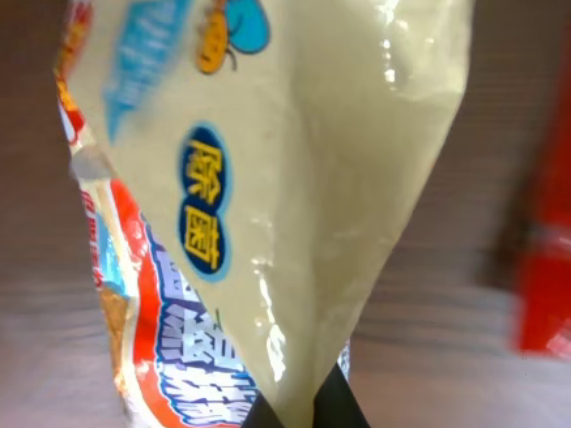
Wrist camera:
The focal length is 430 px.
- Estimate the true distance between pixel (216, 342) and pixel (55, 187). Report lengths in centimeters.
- roughly 11.1 cm
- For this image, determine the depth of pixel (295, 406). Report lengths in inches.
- roughly 2.7 in
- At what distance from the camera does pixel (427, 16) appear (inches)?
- roughly 5.2 in
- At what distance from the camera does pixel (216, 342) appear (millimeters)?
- roughly 124 mm
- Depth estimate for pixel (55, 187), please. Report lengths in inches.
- roughly 7.3 in
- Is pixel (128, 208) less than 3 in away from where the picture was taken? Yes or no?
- no
